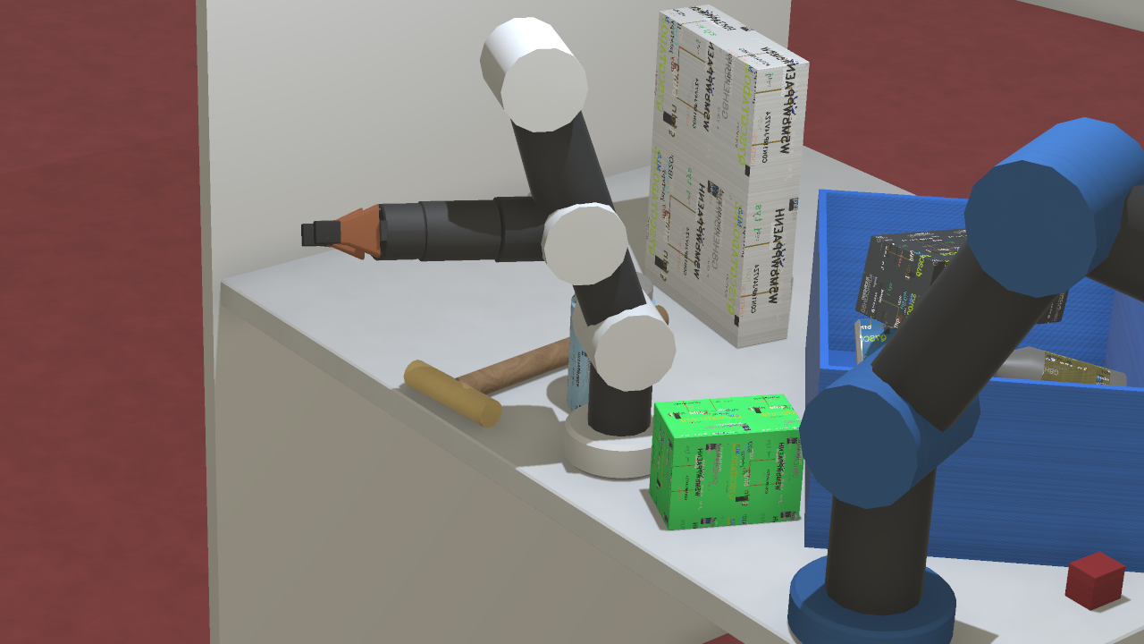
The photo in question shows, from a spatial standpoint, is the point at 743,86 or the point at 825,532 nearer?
the point at 825,532

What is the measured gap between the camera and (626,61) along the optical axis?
9.688 ft

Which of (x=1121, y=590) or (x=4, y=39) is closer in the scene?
(x=1121, y=590)

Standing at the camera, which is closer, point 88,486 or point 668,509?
point 668,509

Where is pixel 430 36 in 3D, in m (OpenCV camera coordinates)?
(-0.149, -0.301, 2.759)

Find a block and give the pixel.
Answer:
[1095, 580]

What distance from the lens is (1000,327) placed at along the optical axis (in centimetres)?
193.0

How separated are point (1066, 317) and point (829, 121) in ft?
8.74

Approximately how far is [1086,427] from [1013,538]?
0.395ft

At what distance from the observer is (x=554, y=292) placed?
2702mm

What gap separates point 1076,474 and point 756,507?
0.28 metres

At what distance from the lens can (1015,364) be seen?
228.2 centimetres

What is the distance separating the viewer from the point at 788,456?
2.25 meters

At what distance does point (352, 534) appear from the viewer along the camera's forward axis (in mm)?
2943

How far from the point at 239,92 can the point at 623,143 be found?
53.8 cm

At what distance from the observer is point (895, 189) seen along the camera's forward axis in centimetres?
299.8

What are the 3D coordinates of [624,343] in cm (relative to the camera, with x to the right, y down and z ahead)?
(4.6, 1.8, 228.5)

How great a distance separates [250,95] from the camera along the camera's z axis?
263.8 centimetres
